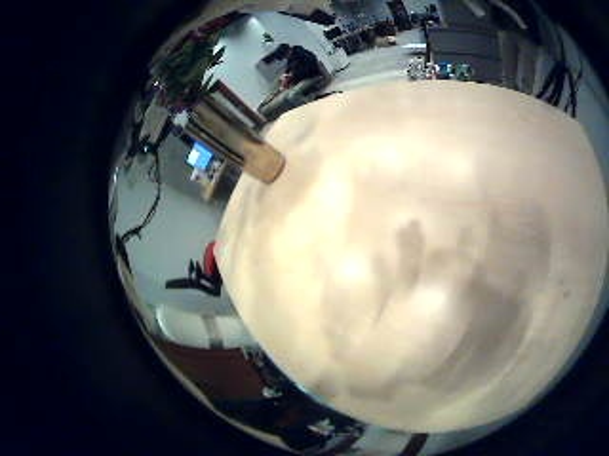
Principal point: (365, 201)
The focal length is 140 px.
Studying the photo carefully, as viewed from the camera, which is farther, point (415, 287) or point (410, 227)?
point (410, 227)

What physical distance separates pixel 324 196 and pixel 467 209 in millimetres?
213

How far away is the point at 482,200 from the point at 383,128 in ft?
0.681

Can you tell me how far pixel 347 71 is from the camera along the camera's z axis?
8.448ft

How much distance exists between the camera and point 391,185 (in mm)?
201

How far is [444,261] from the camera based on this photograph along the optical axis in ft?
0.457

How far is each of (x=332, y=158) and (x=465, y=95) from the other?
317mm

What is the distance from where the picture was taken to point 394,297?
0.468ft

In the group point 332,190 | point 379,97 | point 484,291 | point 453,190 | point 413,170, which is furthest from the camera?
point 379,97

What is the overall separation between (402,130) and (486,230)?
0.205m

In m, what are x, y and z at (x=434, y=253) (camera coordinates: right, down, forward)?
(0.077, 0.060, 0.147)

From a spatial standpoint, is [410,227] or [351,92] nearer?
[410,227]

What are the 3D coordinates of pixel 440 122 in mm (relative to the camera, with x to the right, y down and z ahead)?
(130, -138, 214)

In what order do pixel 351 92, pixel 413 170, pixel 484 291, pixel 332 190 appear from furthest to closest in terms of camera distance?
pixel 351 92
pixel 332 190
pixel 413 170
pixel 484 291

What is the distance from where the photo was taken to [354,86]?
77.00 inches

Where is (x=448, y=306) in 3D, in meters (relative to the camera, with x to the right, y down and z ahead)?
(0.088, 0.114, 0.118)

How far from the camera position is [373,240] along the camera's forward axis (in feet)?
0.588

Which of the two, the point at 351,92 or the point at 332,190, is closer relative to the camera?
the point at 332,190

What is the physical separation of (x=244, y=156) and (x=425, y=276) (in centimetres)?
40.6

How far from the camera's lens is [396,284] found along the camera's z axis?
148mm

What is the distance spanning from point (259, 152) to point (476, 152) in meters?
0.428

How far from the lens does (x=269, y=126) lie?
2991 mm

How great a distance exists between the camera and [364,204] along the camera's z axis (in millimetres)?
205
